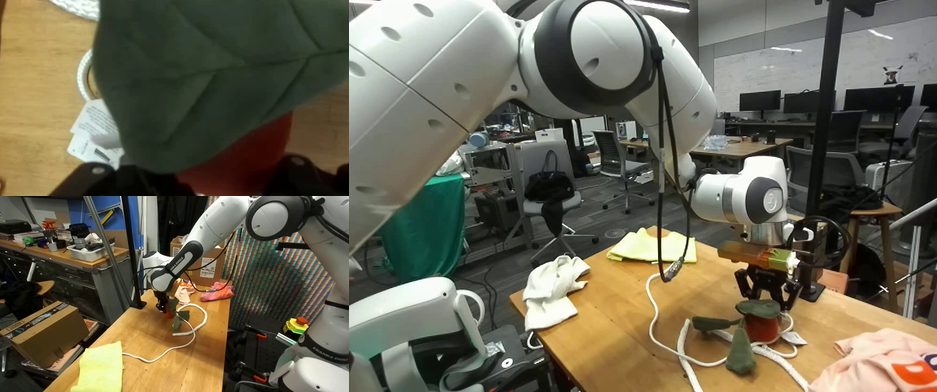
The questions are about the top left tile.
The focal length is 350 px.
**Question:** Where along the depth axis is the white paper tag at (96, 128), counting from the camera? Give it in m.
**Answer:** 0.192 meters.

**Question:** I need to know: is point (315, 13) over 0.2 meters from the camera? True or false?
**Answer:** False.

**Question:** Estimate the true distance between point (235, 152) and the white paper tag at (96, 128). Give it in m.
**Answer:** 0.098 meters.

**Question:** Is the distance from the camera to point (347, 125) greater than the distance to point (235, 152)? True or false?
**Answer:** True.

**Question:** What distance is point (237, 51) from the camera at? Give it in m.
**Answer:** 0.094 meters.

**Question:** distance from camera to point (77, 162)? Give it in m.
**Answer:** 0.205 meters.

**Question:** what depth is point (298, 33) at
Give it in m.
**Answer:** 0.094 meters.

